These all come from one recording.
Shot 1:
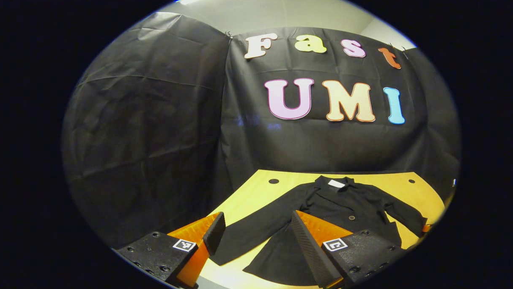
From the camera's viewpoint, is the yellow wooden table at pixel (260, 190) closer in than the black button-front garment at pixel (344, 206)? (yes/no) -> No.
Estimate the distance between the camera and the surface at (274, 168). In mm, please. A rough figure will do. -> The camera is 854 mm from the surface at (274, 168).
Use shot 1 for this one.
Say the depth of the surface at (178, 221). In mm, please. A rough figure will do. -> 501 mm.
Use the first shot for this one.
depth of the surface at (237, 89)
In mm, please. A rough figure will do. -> It's about 907 mm away.
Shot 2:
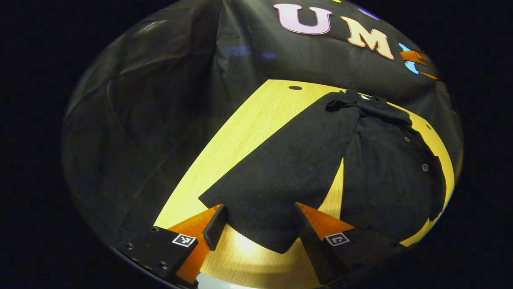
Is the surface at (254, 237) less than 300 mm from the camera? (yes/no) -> Yes.
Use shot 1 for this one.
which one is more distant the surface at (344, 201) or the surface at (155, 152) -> That's the surface at (155, 152).
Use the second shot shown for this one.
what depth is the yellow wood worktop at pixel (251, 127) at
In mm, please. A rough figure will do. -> The yellow wood worktop at pixel (251, 127) sits about 281 mm away.
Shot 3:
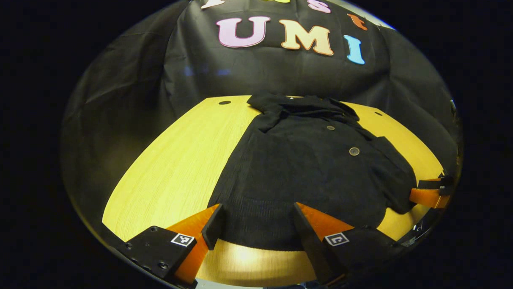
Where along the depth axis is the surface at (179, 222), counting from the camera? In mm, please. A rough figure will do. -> Around 82 mm.
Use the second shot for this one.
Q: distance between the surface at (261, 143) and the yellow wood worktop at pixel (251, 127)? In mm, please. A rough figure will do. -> It comes to 60 mm.
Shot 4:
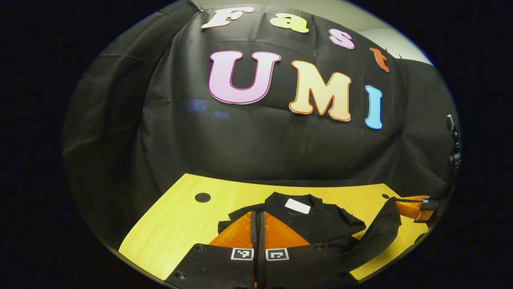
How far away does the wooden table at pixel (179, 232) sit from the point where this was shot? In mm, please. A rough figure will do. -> Around 208 mm.
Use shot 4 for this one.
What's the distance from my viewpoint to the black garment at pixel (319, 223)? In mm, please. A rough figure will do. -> I'd estimate 281 mm.
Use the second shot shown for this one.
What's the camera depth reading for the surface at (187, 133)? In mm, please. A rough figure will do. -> It's roughly 518 mm from the lens.
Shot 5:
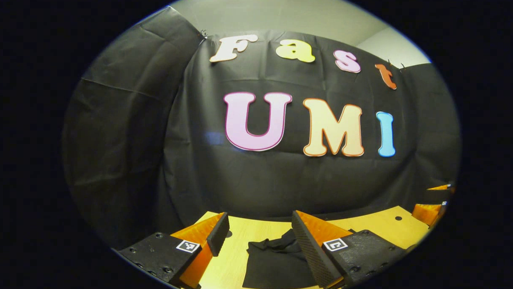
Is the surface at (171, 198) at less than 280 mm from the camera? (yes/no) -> No.
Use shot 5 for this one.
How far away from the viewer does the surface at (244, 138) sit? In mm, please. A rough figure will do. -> Estimated at 568 mm.
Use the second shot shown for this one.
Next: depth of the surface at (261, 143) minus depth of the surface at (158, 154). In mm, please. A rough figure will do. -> Depth difference is -140 mm.
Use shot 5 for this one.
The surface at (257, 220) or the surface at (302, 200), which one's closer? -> The surface at (257, 220), it seems.
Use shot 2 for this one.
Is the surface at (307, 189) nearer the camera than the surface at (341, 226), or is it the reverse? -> It looks like the surface at (341, 226) is nearer.
